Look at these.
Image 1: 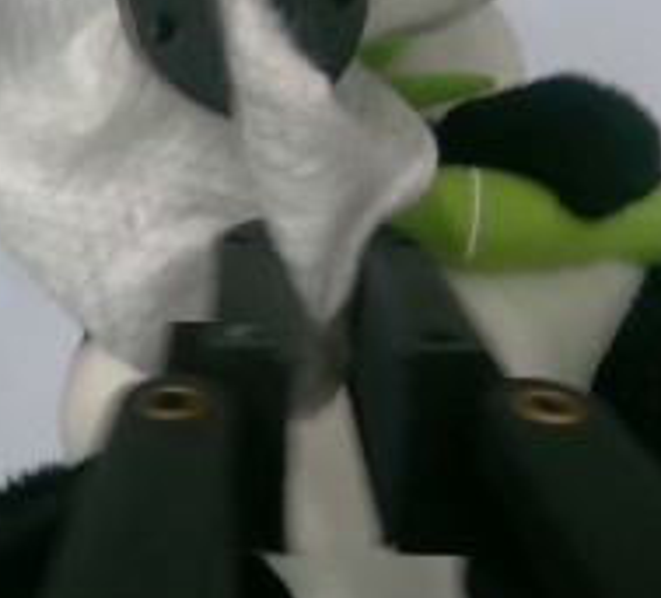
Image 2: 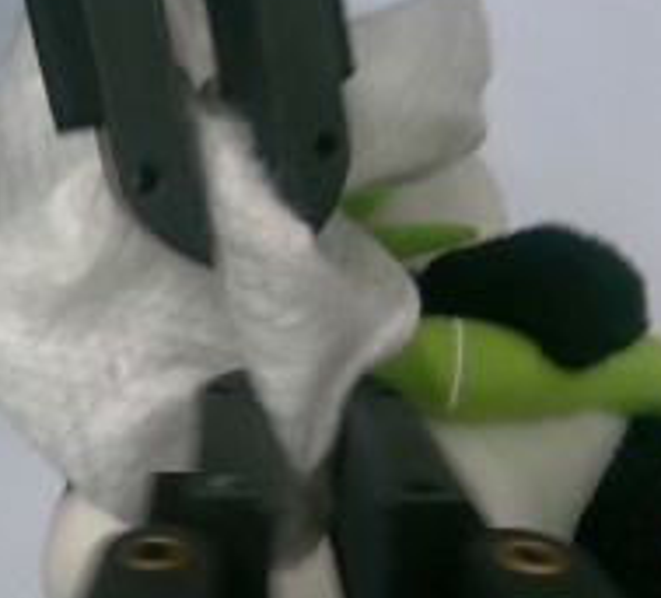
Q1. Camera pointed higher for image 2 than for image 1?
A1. yes

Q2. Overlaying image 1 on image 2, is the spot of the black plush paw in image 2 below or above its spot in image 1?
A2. below

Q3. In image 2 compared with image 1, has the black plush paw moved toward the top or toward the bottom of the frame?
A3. toward the bottom

